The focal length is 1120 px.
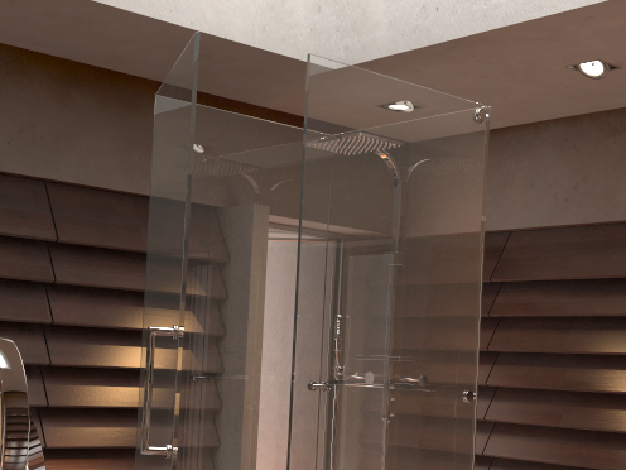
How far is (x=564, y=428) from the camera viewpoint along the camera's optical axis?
5738 mm

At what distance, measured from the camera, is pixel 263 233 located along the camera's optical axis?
4.65 m

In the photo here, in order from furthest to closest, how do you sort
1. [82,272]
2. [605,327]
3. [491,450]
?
[491,450], [605,327], [82,272]

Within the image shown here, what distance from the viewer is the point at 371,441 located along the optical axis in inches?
148

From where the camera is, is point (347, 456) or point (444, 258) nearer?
point (347, 456)

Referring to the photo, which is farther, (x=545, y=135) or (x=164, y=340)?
(x=545, y=135)

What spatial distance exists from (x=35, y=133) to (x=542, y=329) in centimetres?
275

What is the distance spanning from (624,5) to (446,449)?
5.52ft

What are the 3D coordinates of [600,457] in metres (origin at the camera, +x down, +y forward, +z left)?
(1.10, 5.47, -1.42)

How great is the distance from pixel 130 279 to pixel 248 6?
148 centimetres

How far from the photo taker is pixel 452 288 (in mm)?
4077

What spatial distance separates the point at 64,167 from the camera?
528 centimetres

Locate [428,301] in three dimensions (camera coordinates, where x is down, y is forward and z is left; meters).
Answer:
(0.24, 3.99, -0.41)

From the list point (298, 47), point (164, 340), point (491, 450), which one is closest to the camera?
point (164, 340)

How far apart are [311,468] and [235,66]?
2.10 m

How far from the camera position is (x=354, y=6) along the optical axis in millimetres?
4951

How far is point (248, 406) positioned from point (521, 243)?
2226 mm

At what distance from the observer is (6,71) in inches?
202

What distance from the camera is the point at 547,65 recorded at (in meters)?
4.77

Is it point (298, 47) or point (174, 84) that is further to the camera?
point (298, 47)

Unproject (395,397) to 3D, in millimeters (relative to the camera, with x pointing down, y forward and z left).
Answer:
(563, 3857, -287)

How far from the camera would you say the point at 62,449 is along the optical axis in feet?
17.0

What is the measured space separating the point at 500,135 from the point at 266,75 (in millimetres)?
1702
